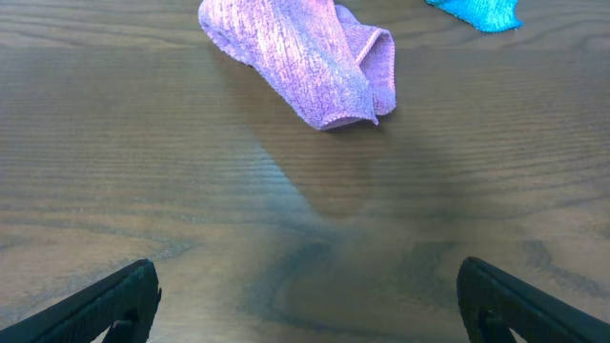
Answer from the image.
1. The blue cloth at <488, 14> sideways from the fingers: how far? [meters] No need to be exact.
I'd say 0.17 m right.
2. How far ahead, along the approach direction, is the blue cloth at <488, 14> from the gripper fingers? [meters] No need to be exact.
0.25 m in the pointing direction.
3. Determine the lateral and vertical displacement of the end effector required to align it with the purple cloth at <320, 55> in the end effector's frame. [meters] No need to be exact.
Roughly 0.01 m right and 0.06 m up.
4. What's the vertical misalignment between the gripper heading and the blue cloth at <488, 14>, seen in the wrist cam? [meters] No need to be exact.
Go 0.08 m up.
